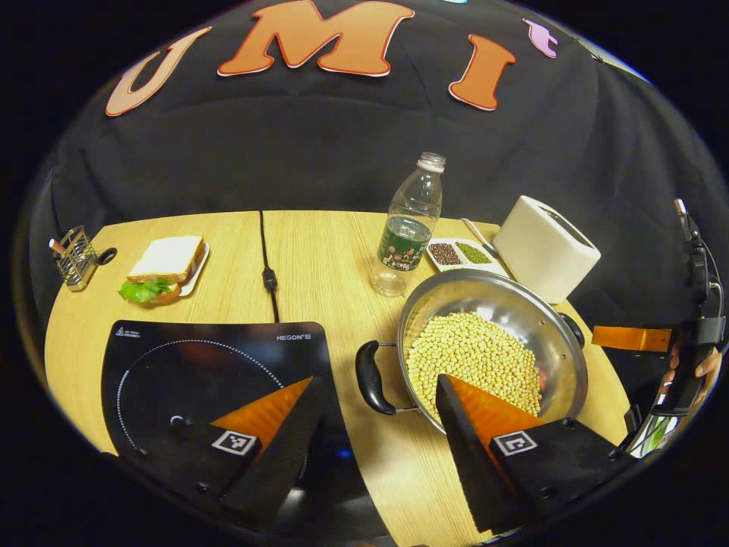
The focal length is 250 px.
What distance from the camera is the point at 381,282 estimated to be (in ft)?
1.083

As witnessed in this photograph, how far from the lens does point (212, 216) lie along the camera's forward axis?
0.432m

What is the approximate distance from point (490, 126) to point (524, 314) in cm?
44.3

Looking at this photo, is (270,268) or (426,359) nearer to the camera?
(426,359)

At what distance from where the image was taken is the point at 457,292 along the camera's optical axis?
30.0cm

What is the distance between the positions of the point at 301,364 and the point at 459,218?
1.839 feet

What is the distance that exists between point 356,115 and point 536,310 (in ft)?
1.602

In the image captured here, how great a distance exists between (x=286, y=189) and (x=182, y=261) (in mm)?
296

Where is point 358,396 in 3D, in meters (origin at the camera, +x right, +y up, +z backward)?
(-0.008, -0.145, -0.220)

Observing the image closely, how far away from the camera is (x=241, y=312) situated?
0.895ft

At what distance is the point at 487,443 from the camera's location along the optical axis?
0.199 feet

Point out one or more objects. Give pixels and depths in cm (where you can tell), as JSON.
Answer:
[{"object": "plate", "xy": [190, 282], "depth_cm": 27.1}, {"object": "water bottle", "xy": [412, 224]}, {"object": "black cable", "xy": [271, 282]}, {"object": "wire rack", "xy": [74, 257]}, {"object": "steel pot", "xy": [497, 298], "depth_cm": 30.5}, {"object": "black induction cooktop", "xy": [194, 356], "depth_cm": 18.7}]

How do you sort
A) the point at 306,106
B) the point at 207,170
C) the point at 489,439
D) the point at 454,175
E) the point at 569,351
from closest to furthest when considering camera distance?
the point at 489,439, the point at 569,351, the point at 306,106, the point at 207,170, the point at 454,175

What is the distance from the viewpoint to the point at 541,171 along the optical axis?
1.527ft

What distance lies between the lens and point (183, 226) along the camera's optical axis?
0.394m

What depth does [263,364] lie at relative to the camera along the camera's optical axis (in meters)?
0.204

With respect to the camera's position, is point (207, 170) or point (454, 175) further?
point (454, 175)

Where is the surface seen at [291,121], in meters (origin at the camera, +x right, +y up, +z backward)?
(-0.143, 0.325, -0.354)
